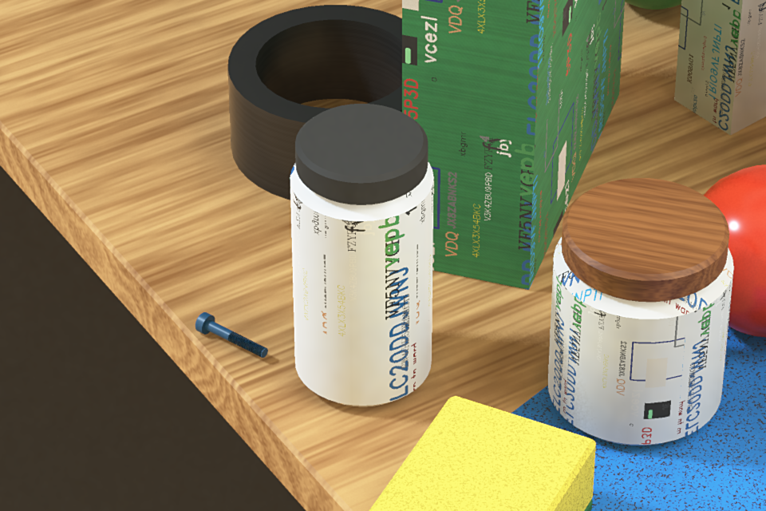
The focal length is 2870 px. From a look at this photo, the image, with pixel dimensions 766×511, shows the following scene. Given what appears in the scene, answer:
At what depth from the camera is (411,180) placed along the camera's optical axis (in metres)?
1.198

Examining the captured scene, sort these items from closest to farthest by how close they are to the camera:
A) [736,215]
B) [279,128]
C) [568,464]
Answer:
1. [568,464]
2. [736,215]
3. [279,128]

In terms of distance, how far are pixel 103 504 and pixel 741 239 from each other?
76.1cm

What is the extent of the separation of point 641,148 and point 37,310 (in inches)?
20.18

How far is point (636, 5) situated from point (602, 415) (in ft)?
1.104

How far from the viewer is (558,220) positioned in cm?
136.6

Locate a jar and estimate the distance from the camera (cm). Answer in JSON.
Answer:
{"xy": [640, 311], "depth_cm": 119.6}

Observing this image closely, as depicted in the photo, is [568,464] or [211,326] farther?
[211,326]

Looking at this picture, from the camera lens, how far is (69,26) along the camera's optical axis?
1.506 m

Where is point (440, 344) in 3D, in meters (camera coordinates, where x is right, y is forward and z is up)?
(0.026, 1.302, -0.040)

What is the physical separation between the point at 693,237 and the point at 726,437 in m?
0.100

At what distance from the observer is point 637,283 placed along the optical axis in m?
1.189

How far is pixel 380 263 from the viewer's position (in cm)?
121.2

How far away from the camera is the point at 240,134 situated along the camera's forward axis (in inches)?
54.75

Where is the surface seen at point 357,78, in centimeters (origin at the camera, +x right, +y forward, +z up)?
(-1.3, 144.4, 8.9)

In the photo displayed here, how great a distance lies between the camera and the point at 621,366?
3.982 ft

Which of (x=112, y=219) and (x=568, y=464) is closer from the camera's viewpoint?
(x=568, y=464)

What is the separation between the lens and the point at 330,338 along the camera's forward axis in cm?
124.1
